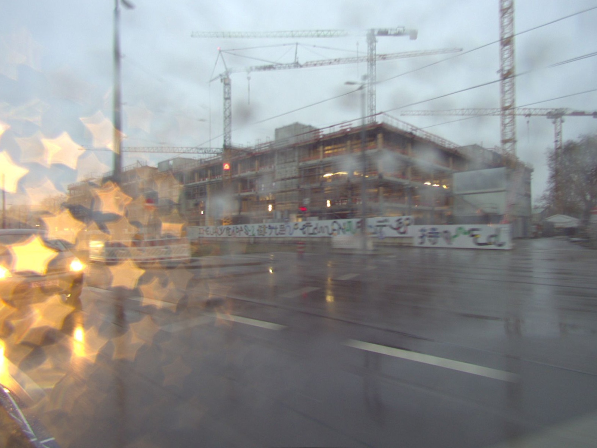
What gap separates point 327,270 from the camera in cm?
1314

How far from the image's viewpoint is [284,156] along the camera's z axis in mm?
64791

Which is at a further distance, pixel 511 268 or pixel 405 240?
pixel 405 240

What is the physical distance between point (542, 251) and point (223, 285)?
26.6 metres

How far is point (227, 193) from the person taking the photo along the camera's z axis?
7132 cm

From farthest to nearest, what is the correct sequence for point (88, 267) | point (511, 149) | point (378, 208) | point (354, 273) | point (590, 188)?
1. point (511, 149)
2. point (378, 208)
3. point (590, 188)
4. point (88, 267)
5. point (354, 273)

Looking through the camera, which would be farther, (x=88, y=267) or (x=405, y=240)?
(x=405, y=240)

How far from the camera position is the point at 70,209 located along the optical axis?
342 inches

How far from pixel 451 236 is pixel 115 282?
27267 mm

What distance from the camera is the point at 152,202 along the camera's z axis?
17.7 meters

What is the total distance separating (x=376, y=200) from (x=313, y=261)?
1434 inches

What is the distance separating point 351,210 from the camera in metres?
54.9

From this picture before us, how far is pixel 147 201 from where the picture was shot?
57.3 feet

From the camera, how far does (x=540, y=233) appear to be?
177 ft

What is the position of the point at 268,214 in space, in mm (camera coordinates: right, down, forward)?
(-5255, -1598, 67110)

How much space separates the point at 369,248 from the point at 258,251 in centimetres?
970

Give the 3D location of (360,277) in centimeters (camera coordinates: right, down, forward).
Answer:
(191, 160, 1141)

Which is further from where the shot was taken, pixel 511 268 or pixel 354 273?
pixel 511 268

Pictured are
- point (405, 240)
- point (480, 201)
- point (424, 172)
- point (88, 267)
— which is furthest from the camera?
point (424, 172)

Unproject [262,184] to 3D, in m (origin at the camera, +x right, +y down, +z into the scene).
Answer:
(-6.43, -6.88, 67.18)

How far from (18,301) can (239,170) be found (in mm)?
67276

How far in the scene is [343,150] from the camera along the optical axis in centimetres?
6529

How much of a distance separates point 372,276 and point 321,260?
7413 millimetres
